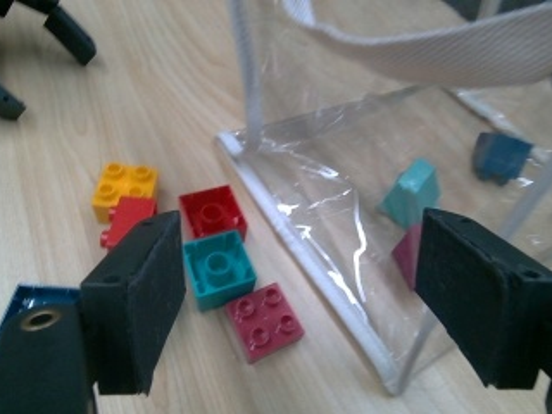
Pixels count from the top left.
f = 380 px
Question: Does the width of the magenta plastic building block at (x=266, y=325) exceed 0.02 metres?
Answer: yes

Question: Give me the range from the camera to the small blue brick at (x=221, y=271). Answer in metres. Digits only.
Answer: 0.191

